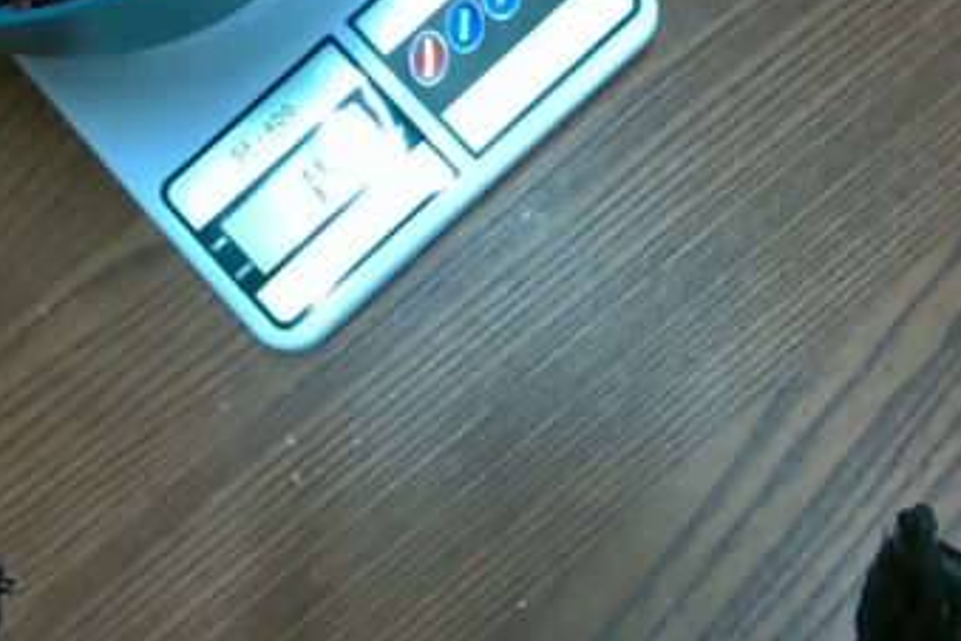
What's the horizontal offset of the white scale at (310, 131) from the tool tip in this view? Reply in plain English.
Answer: Close to 3.8 cm left.
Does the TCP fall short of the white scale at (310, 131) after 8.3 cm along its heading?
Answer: Yep.
